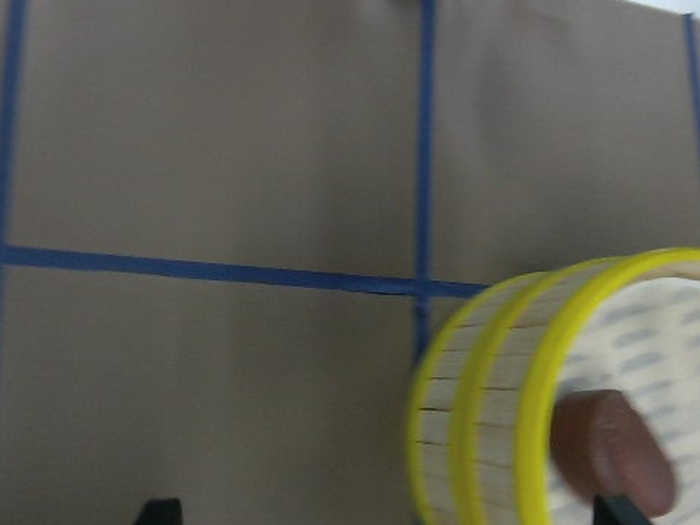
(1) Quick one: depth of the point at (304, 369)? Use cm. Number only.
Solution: 41.1
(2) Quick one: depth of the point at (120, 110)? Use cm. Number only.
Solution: 39.7
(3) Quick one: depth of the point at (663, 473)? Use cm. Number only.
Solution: 35.3
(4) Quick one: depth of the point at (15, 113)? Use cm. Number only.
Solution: 37.7
